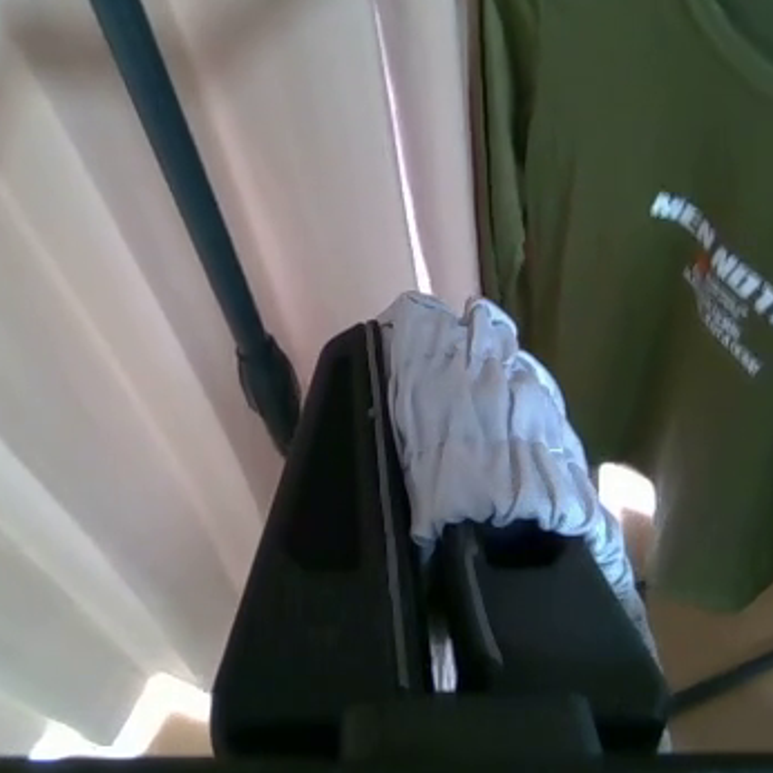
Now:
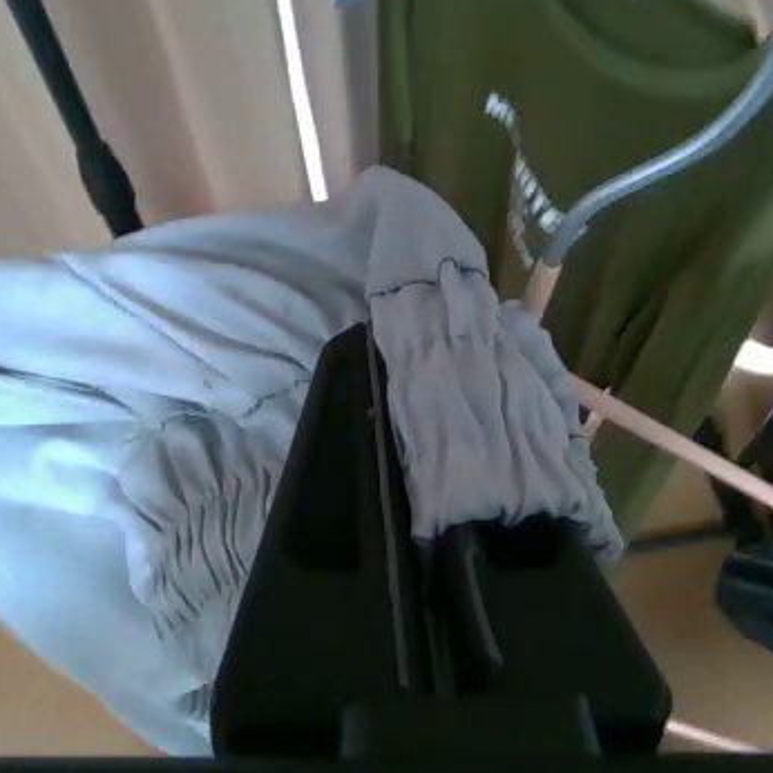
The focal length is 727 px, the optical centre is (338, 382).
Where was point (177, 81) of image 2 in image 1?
[276, 251]
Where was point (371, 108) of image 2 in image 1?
[486, 241]
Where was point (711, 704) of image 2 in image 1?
out of view
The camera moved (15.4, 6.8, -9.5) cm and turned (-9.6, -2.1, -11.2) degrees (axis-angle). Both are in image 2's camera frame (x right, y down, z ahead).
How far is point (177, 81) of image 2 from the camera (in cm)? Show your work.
Same point in image 1: (276, 251)
Lens distortion: small
With the camera's turn undone = (276, 251) rotated by (9.6, 2.1, 11.2) degrees = (340, 114)
Parallax in x = 340 - 177 = 163 px
Pixels from centre = 340 - 338 = 2 px
Depth = (focal length * move right - pixels from centre * move ahead) / parallax = (727 * 15.4 - 2 * (-9.5)) / 163 = (11195.8 - (-19)) / 163 = 11214.8 / 163 = 68.8 cm
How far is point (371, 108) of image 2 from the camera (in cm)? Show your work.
Same point in image 1: (486, 241)
Lens distortion: small
With the camera's turn undone = (486, 241) rotated by (9.6, 2.1, 11.2) degrees = (560, 145)
Parallax in x = 560 - 371 = 189 px
Pixels from centre = 560 - 338 = 222 px
Depth = (focal length * move right - pixels from centre * move ahead) / parallax = (727 * 15.4 - 222 * (-9.5)) / 189 = (11195.8 - (-2109)) / 189 = 13304.8 / 189 = 70.4 cm
